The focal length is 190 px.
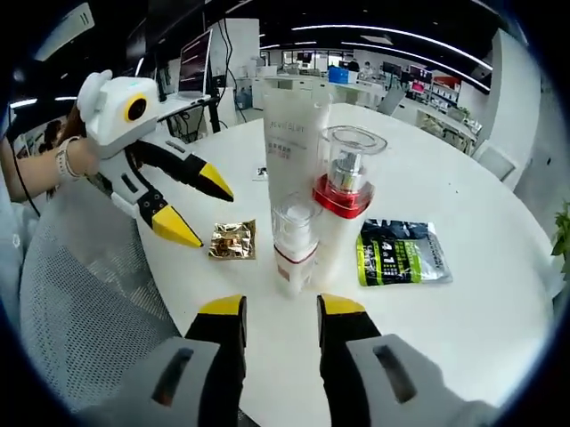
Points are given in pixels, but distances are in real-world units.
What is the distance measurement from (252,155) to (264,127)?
12.12 inches

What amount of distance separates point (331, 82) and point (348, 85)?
27.8cm

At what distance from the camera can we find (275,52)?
3.82 m

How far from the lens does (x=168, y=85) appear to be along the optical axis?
336.0 centimetres

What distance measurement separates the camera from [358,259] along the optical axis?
0.22 m

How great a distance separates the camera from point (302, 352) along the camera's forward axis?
0.483ft

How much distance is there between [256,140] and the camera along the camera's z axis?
1.617ft

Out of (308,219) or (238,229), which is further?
(238,229)

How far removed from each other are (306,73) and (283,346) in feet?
17.30

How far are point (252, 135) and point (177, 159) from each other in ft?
1.32

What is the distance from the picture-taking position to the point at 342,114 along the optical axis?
2.426 feet

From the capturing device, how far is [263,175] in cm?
36.4

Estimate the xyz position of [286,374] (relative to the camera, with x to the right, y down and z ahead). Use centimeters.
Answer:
(0.2, 15.5, 13.0)

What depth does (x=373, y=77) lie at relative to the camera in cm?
364.6

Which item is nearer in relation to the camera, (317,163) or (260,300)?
(317,163)

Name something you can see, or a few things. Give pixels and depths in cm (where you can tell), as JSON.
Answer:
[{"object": "gold sachet", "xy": [233, 240], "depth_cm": 24.8}, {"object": "tall white tube", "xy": [289, 147], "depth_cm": 12.9}, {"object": "red band", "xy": [346, 200]}, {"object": "green-black pouch", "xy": [401, 253], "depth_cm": 22.1}]

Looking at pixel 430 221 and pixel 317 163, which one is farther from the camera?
pixel 430 221

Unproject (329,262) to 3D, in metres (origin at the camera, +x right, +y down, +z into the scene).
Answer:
(0.039, 0.044, 0.157)
